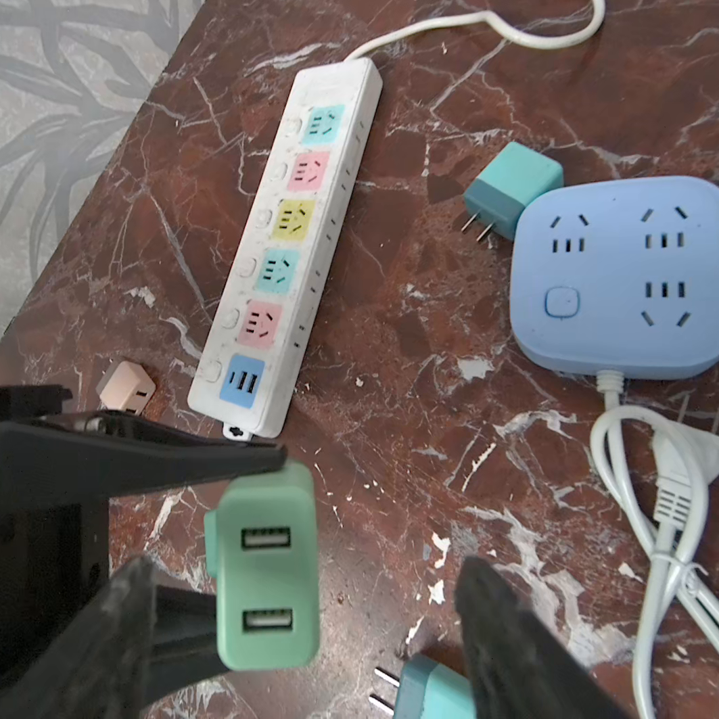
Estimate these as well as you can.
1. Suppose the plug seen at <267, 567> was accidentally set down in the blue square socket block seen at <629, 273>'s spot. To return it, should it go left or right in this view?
left
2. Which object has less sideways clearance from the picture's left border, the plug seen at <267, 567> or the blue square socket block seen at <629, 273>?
the plug
